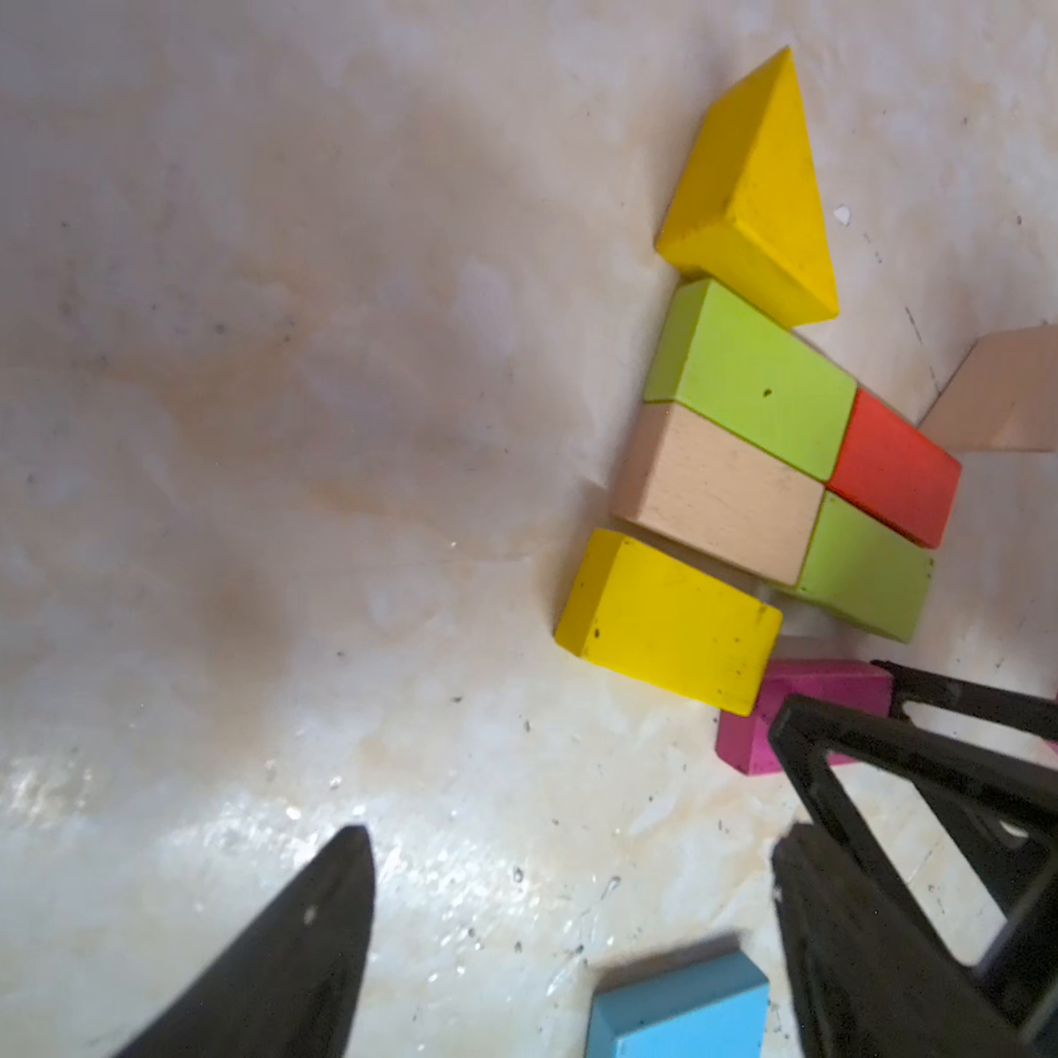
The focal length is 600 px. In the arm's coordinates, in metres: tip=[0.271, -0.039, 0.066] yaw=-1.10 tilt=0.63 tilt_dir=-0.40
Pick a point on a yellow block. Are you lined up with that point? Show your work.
Yellow block: pixel (650, 619)
Spot straight below the gripper: (462, 729)
Gap right in the picture: about 0.043 m
Gap up in the picture: about 0.023 m
Picture right, in the arm's axes = (cos(yaw), sin(yaw)) = (cos(-1.10), sin(-1.10)) = (0.454, -0.891)
Picture up, in the arm's axes = (-sin(yaw), cos(yaw)) = (0.891, 0.454)
Move = gap right * picture right + gap up * picture up = 0.043 * (0.454, -0.891) + 0.023 * (0.891, 0.454) = (0.040, -0.028) m
New position = tip + move = (0.271, -0.039) + (0.040, -0.028) = (0.311, -0.067) m
Length of the move = sqrt(0.040^2 + (-0.028)^2) = 0.049 m
Lined up (within 0.02 m)? 0.049 >= 0.02, so no
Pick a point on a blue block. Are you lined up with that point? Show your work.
Blue block: pixel (691, 1011)
Spot straight below the gripper: (462, 729)
Gap right in the picture: about 0.063 m
Gap up in the picture: about -0.088 m
Picture right, in the arm's axes = (cos(yaw), sin(yaw)) = (cos(-1.10), sin(-1.10)) = (0.454, -0.891)
Picture up, in the arm's axes = (-sin(yaw), cos(yaw)) = (0.891, 0.454)
Move = gap right * picture right + gap up * picture up = 0.063 * (0.454, -0.891) + (-0.088) * (0.891, 0.454) = (-0.050, -0.096) m
New position = tip + move = (0.271, -0.039) + (-0.050, -0.096) = (0.221, -0.135) m
Length of the move = sqrt((-0.050)^2 + (-0.096)^2) = 0.108 m
Lined up (within 0.02 m)? 0.108 >= 0.02, so no
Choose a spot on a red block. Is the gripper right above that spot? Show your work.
Red block: pixel (897, 475)
Spot straight below the gripper: (462, 729)
Gap right in the picture: about 0.135 m
Gap up in the picture: about 0.056 m
Picture right, in the arm's axes = (cos(yaw), sin(yaw)) = (cos(-1.10), sin(-1.10)) = (0.454, -0.891)
Picture up, in the arm's axes = (-sin(yaw), cos(yaw)) = (0.891, 0.454)
Move = gap right * picture right + gap up * picture up = 0.135 * (0.454, -0.891) + 0.056 * (0.891, 0.454) = (0.111, -0.095) m
New position = tip + move = (0.271, -0.039) + (0.111, -0.095) = (0.382, -0.134) m
Length of the move = sqrt(0.111^2 + (-0.095)^2) = 0.146 m
Lined up (within 0.02 m)? 0.146 >= 0.02, so no
